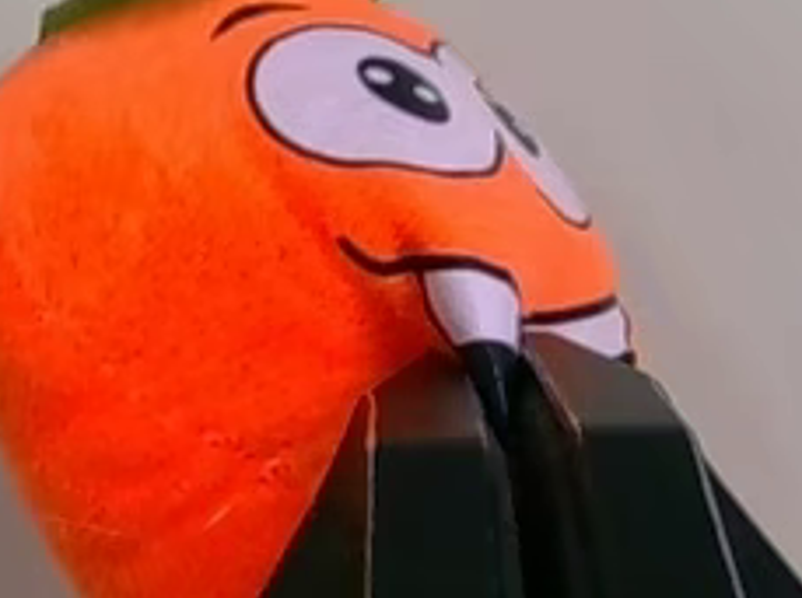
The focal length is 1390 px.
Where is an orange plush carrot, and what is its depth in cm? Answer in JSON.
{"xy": [222, 292], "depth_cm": 10.6}
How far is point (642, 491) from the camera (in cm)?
7.2
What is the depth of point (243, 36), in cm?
11.6
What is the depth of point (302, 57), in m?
0.115
